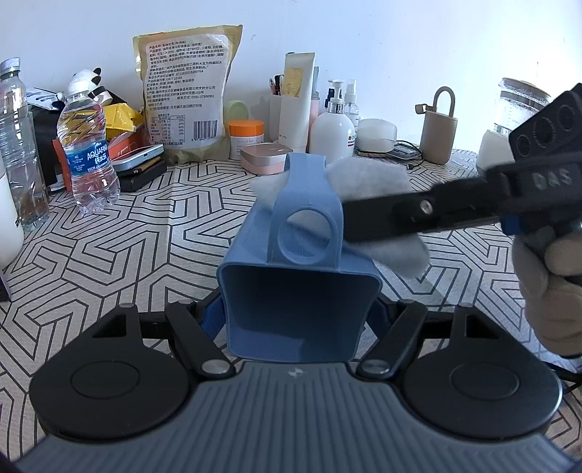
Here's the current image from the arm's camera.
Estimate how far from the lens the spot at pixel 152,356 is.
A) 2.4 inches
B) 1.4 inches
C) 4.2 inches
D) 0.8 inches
A) 2.4 inches
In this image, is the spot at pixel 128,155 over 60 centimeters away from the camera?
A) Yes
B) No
B) No
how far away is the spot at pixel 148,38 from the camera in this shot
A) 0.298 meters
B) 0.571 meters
A) 0.298 meters
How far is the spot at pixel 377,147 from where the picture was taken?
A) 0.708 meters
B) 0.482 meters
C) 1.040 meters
B) 0.482 meters
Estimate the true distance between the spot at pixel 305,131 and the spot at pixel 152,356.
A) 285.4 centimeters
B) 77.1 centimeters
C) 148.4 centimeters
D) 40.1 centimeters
D) 40.1 centimeters
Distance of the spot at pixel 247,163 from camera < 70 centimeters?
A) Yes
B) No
A) Yes
